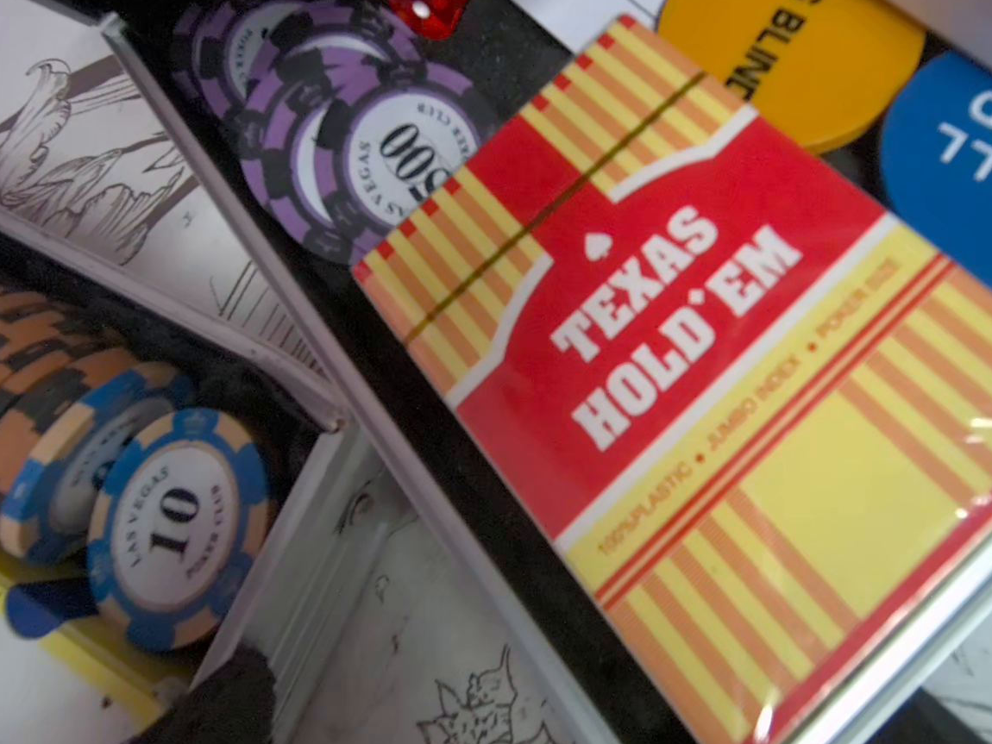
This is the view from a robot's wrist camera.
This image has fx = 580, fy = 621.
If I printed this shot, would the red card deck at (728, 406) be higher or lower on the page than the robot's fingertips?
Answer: Higher
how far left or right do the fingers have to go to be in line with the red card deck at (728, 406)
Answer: Right by 0.021 m
